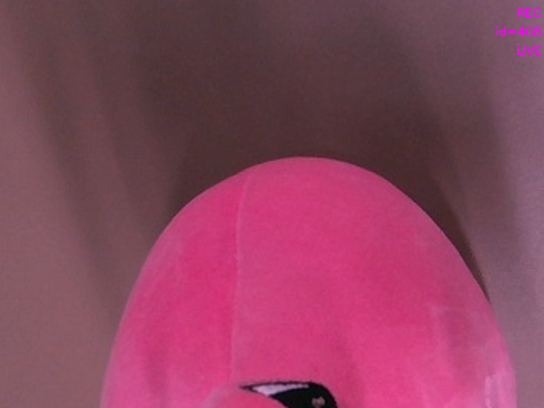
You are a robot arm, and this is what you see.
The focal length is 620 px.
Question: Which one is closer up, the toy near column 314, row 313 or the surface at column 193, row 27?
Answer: the toy near column 314, row 313

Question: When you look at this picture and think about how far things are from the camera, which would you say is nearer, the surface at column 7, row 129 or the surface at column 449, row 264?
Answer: the surface at column 449, row 264

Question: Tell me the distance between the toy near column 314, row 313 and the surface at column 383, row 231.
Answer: 4.5 cm

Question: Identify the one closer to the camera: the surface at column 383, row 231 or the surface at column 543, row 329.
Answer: the surface at column 383, row 231

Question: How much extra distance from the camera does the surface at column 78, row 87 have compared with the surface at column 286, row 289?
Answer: 14.2 cm

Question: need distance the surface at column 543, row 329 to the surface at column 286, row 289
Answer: 14.3 cm

